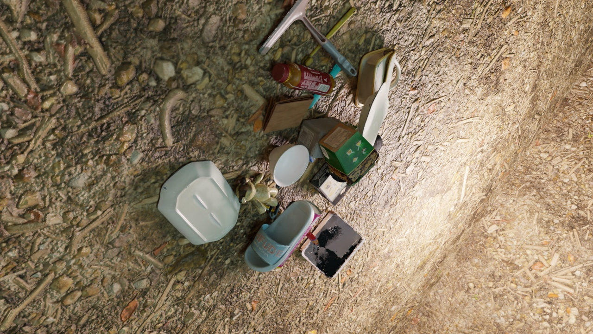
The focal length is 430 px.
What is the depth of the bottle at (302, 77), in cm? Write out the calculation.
Opposite edges: (271, 70), (334, 86)
Actual size parallel to the image plane ≈ 15.3 cm
Size in the image = sqrt((334 - 271)^2 + (86 - 70)^2) = 65 px
Distance from the camera = focal length * actual size / size in the image = 430 * 15.3 / 65 = 101.2 cm
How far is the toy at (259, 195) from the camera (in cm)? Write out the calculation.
Opposite edges: (235, 192), (277, 192)
Actual size parallel to the image plane ≈ 11.0 cm
Size in the image = 277 - 235 = 42 px
Distance from the camera = focal length * actual size / size in the image = 430 * 11.0 / 42 = 112.6 cm
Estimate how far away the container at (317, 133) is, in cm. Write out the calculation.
Opposite edges: (334, 117), (313, 158)
Actual size parallel to the image plane ≈ 12.2 cm
Size in the image = sqrt((334 - 313)^2 + (158 - 117)^2) = 46 px
Distance from the camera = focal length * actual size / size in the image = 430 * 12.2 / 46 = 114.0 cm
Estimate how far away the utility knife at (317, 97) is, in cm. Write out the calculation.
Opposite edges: (338, 66), (308, 109)
Actual size parallel to the image plane ≈ 13.4 cm
Size in the image = sqrt((338 - 308)^2 + (109 - 66)^2) = 52 px
Distance from the camera = focal length * actual size / size in the image = 430 * 13.4 / 52 = 110.8 cm
